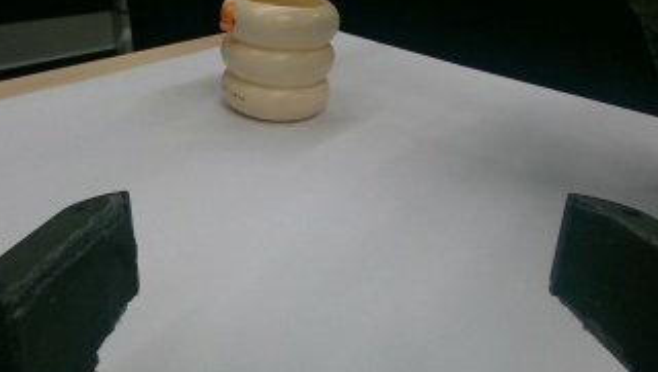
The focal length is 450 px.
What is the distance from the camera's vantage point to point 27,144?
1.041ft

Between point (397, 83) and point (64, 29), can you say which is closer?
point (397, 83)

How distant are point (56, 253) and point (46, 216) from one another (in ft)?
0.774

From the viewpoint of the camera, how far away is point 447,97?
0.506 metres

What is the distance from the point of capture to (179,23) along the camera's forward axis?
206.0cm

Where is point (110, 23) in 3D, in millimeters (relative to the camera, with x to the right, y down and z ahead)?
(-911, -676, 1794)

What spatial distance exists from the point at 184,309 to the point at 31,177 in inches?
6.28

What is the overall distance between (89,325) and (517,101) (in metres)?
0.536

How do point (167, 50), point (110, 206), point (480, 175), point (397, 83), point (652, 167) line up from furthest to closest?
point (167, 50)
point (397, 83)
point (652, 167)
point (480, 175)
point (110, 206)

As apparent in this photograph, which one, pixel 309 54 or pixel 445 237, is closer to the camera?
pixel 445 237

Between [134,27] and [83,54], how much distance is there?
0.825ft

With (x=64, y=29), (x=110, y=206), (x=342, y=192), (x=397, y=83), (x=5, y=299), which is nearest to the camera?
(x=5, y=299)

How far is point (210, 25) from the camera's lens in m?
1.845

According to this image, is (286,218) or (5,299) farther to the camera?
(286,218)

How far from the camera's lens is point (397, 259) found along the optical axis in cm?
27.0

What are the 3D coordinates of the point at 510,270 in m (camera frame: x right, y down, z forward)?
(0.110, 0.051, 0.276)

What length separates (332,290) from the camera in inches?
9.53

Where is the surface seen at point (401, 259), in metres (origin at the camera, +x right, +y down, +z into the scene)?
(0.043, 0.044, 0.270)

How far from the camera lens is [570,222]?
9.3cm

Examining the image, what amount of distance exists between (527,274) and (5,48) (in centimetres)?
182.4

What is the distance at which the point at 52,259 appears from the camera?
0.059 meters

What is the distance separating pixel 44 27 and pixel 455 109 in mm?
1692

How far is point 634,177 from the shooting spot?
403mm
